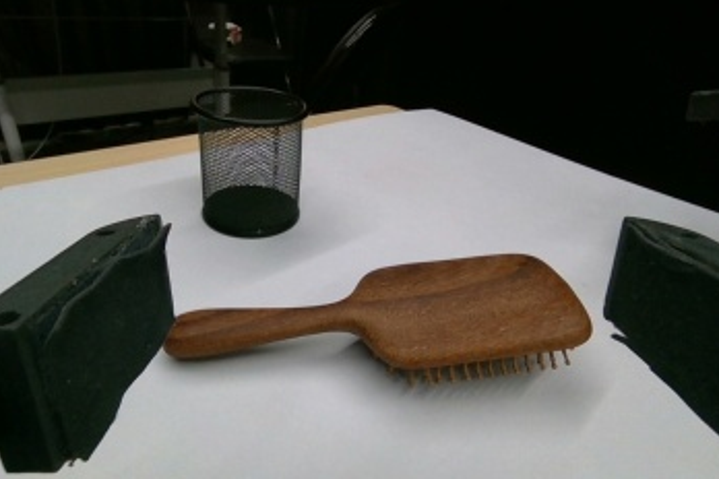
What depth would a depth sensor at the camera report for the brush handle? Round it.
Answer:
9 inches
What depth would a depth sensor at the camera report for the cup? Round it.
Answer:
13 inches
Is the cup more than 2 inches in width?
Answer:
yes
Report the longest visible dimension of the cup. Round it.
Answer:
5 inches
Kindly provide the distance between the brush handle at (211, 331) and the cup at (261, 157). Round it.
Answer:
5 inches
